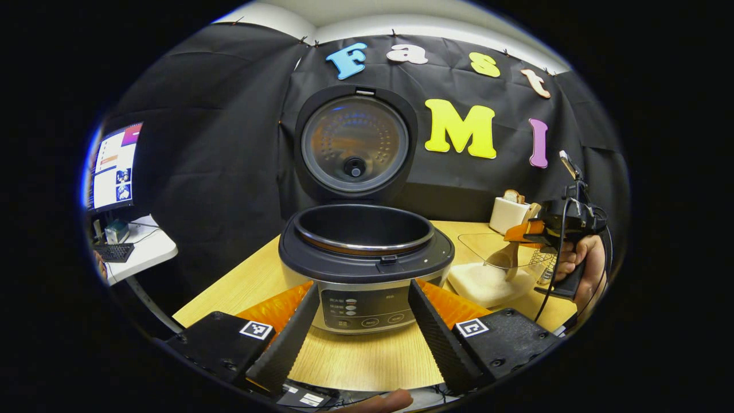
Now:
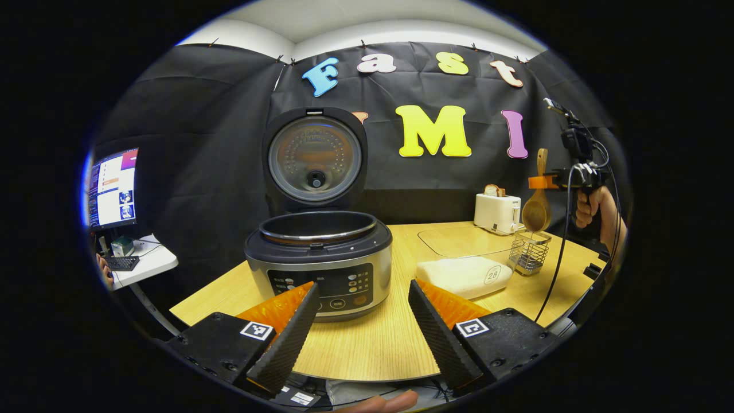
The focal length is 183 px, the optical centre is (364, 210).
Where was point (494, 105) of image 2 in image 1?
[522, 111]
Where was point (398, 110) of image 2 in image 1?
[427, 103]
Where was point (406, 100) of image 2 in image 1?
[436, 93]
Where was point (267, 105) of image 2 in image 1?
[286, 84]
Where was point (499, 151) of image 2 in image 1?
[522, 157]
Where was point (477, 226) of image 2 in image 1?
[493, 229]
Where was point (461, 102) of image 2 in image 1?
[491, 104]
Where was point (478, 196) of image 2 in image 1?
[497, 199]
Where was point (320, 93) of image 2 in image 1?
[344, 76]
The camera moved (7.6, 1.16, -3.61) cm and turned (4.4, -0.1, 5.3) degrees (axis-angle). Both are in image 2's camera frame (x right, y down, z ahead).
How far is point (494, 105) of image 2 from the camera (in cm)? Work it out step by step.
Match in image 1: (522, 111)
Lens distortion: too large to triangulate
Depth ≈ 57.4 cm
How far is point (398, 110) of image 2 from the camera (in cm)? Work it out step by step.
Match in image 1: (427, 103)
Lens distortion: too large to triangulate
Depth ≈ 68.9 cm
